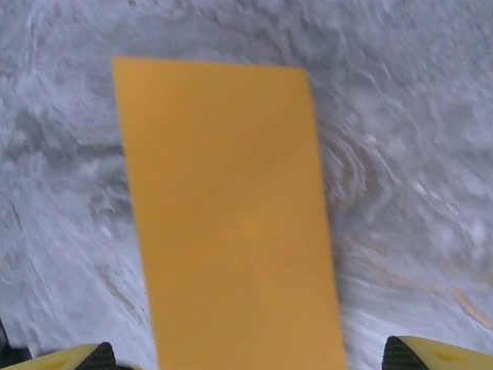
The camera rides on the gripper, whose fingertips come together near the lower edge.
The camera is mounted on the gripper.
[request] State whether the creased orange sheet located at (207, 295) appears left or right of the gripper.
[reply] From what I can see, left.
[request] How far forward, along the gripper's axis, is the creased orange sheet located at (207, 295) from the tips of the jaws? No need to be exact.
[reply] 6cm ahead.
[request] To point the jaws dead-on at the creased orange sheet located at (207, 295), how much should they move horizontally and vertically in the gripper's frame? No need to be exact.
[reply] Move the gripper 2cm left and 3cm down.
